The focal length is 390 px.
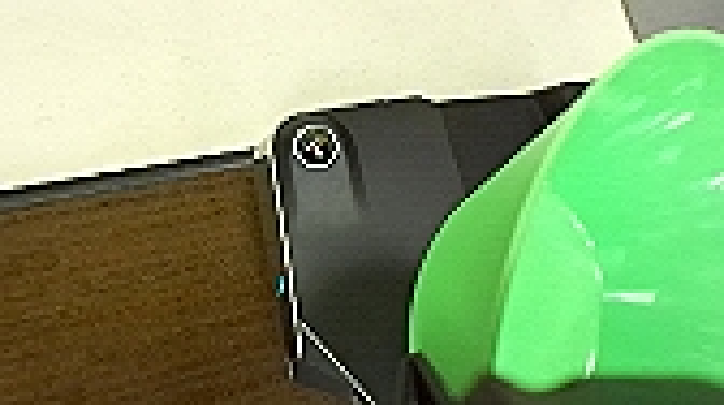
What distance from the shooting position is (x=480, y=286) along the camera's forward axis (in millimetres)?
141

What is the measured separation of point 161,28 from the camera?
755mm

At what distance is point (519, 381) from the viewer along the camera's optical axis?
0.178 meters

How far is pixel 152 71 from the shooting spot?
73.4cm

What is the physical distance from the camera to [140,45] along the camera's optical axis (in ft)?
2.433

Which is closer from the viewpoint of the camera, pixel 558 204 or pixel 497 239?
pixel 497 239

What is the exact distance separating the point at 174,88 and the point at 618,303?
2.531ft

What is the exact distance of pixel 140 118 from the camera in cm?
71.2

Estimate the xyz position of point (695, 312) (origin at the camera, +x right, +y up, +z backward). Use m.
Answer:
(0.144, -0.048, -0.169)

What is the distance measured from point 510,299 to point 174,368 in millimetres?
611

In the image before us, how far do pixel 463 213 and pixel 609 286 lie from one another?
0.269 feet

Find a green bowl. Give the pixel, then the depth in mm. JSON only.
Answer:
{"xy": [583, 239], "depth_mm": 187}

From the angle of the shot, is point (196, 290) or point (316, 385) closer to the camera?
point (316, 385)

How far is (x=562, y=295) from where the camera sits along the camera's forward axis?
18.1cm

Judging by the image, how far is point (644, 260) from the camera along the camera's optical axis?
0.590 ft

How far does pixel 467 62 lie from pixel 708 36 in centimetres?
80.1

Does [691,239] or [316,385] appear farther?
[316,385]

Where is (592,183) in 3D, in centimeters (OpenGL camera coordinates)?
(10.6, 0.9, -17.9)
